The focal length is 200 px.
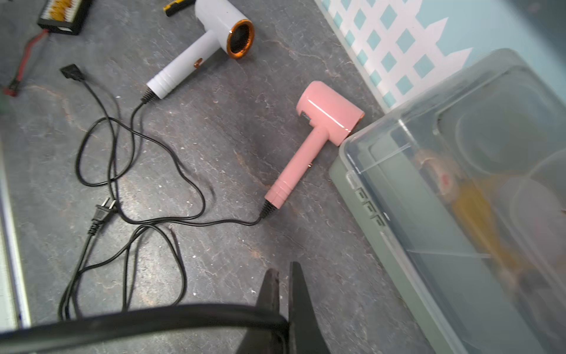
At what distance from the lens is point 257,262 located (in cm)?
34.2

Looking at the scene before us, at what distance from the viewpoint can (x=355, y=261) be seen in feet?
1.17

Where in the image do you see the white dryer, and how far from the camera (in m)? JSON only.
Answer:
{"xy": [214, 27], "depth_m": 0.389}

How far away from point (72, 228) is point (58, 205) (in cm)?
4.6

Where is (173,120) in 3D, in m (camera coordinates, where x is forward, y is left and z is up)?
(0.391, 0.207, 0.093)

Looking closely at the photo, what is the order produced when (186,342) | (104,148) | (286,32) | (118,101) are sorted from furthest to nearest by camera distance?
(286,32), (118,101), (104,148), (186,342)

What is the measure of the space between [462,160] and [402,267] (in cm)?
14.7

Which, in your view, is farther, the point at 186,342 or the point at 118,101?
the point at 118,101

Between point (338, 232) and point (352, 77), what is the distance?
12.82 inches

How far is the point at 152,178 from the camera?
14.17 inches

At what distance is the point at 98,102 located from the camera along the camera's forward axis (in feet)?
1.26

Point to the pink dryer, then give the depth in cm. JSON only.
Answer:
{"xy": [324, 113], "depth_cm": 35.9}

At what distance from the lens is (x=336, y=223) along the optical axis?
0.37 meters

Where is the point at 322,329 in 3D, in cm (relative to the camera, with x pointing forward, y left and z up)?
(32.5, -7.3, -24.2)

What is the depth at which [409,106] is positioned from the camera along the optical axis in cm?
20.0

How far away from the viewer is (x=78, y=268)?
310 millimetres

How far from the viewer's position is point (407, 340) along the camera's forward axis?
33.2 cm

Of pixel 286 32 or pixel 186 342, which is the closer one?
pixel 186 342

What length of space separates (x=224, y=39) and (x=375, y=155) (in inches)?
13.67
